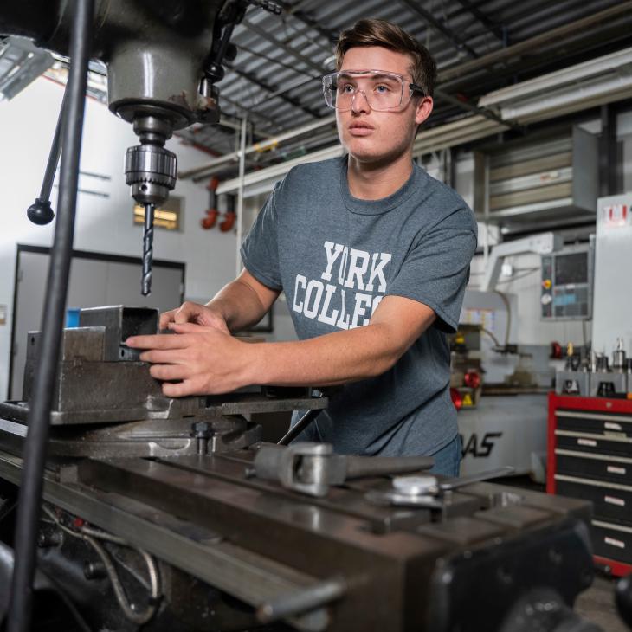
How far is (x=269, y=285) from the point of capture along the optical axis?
128 cm

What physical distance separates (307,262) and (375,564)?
78 centimetres

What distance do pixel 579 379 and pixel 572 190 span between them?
1.69 m

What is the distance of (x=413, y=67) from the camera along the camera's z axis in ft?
3.48

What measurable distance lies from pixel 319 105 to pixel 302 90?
30 cm

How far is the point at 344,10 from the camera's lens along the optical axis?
12.6 ft

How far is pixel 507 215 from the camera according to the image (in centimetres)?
442

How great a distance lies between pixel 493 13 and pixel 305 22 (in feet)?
3.87

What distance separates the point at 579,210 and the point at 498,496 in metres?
4.08

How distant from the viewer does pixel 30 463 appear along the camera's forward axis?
487 mm

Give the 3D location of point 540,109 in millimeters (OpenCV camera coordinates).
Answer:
(1247, -1146, 3443)

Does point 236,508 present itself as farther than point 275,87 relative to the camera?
No

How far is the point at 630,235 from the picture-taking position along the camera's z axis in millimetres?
2939

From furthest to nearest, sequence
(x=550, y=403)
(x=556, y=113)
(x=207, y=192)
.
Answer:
(x=207, y=192)
(x=556, y=113)
(x=550, y=403)

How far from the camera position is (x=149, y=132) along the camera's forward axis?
80 cm

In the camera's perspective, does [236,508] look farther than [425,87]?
No

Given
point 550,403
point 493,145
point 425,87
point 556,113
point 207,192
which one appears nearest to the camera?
point 425,87

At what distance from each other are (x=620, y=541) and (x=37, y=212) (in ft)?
8.32

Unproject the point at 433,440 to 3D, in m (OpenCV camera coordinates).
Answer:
(0.20, 0.21, 1.06)

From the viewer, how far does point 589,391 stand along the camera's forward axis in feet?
9.16

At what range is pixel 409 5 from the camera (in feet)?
11.7

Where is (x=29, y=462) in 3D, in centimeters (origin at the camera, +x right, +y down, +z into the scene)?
(-22, 12, 49)

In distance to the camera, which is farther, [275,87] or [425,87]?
[275,87]
